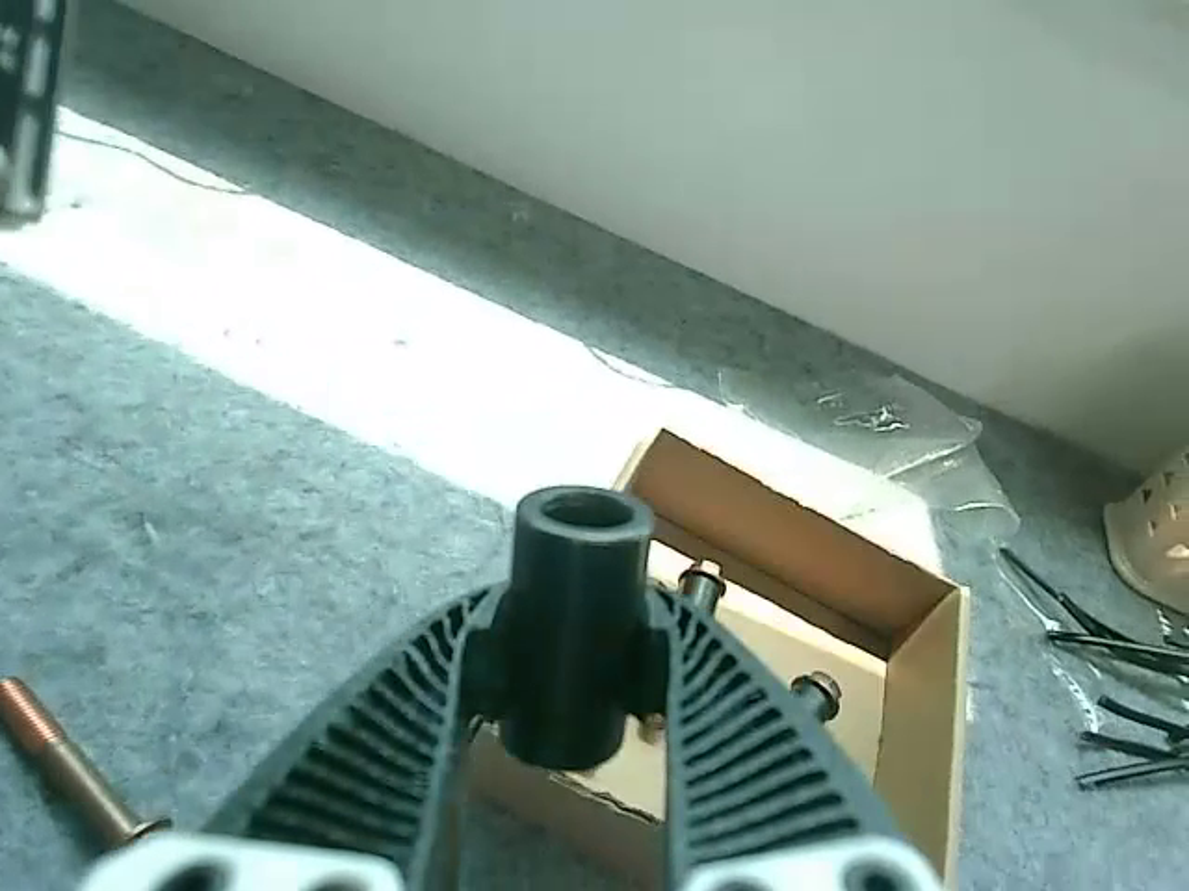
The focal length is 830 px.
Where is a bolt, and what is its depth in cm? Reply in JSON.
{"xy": [64, 763], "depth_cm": 23.6}
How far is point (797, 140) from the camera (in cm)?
47.1
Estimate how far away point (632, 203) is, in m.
0.523
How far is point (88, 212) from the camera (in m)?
0.385
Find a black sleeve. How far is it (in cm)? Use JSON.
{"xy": [578, 622], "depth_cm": 10.9}
